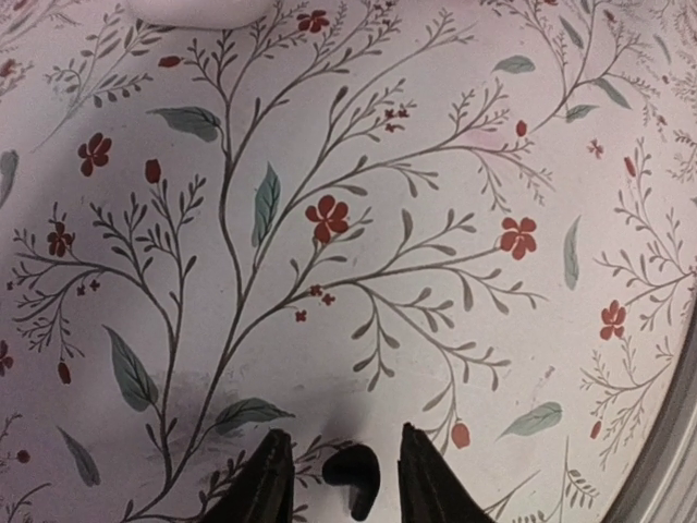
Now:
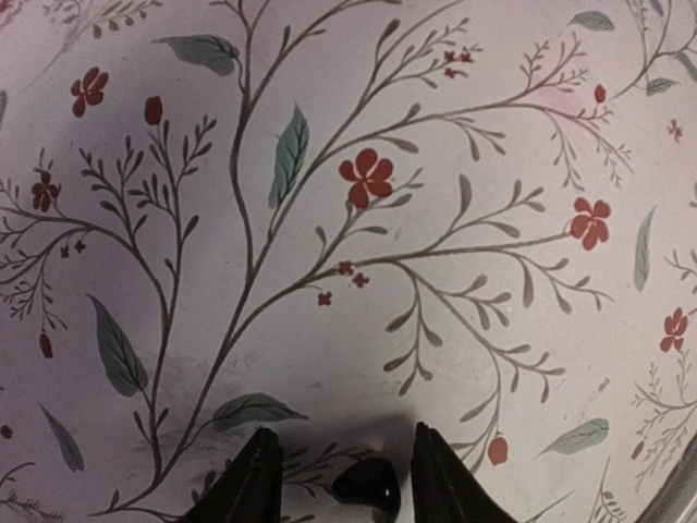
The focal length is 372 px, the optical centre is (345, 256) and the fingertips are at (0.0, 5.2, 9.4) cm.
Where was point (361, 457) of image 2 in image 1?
[341, 447]
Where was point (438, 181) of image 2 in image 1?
[384, 216]
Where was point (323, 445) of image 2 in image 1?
[310, 438]
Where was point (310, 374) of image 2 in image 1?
[294, 378]
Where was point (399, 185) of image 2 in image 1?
[353, 222]
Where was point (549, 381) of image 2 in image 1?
[497, 372]
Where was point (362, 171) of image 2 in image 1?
[323, 213]
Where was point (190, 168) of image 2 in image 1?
[186, 218]
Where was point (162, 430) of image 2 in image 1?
[172, 438]
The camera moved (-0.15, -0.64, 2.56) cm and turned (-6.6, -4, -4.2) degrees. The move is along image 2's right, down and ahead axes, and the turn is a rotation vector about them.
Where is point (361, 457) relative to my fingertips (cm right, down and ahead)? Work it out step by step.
Match in image 1: (341, 447)
Lens distortion: large, but it mostly cancels out here
Without the rotation = (341, 447) rotated by (6.6, 4, 4.2) degrees = (355, 396)
Parallax in y = 396 − 457 = -61 px
Pixels from centre = 396 − 256 = 140 px
Depth = (focal length × move down − pixels from centre × move ahead) ÷ parallax = (372 × (-0.64) − 140 × 2.56) ÷ (-61) = (-238.08 − 358.4) ÷ (-61) = -596.48 ÷ (-61) = 9.8 cm
Right of the camera ≈ 0.5 cm
Down from the camera ≈ 5.9 cm
From the fingertips = (right, down, depth) − fingertips = (0.5, 5.9, 9.8) − (0.0, 5.2, 9.4) = (0.5, 0.7, 0.4) cm
Is that point where the fingertips would close? yes
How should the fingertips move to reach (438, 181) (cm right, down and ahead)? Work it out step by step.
Match in image 1: (384, 216)
Lens distortion: too large to triangulate
Depth ≈ 9.8 cm
Right of the camera = (x − centre x) × depth ÷ focal length = (438 − 345) × 9.8 ÷ 372 = 2.5 cm
Down from the camera = (y − centre y) × depth ÷ focal length = (181 − 256) × 9.8 ÷ 372 = -2.0 cm
From the fingertips = (right, down, depth) − fingertips = (2.5, -2.0, 9.8) − (0.0, 5.2, 9.4) = (2.5, -7.2, 0.4) cm
Is that point where the fingertips would close? no
